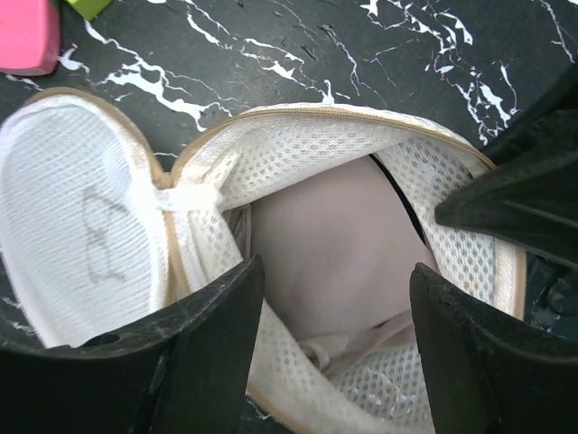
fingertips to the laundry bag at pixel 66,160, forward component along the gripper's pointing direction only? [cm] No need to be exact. 7
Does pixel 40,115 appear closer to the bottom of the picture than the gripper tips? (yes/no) No
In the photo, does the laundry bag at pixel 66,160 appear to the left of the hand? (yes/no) Yes
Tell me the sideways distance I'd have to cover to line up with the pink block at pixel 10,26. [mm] left by 190
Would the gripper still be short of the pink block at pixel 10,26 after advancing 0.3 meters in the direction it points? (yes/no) No
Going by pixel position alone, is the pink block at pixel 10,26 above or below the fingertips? Above
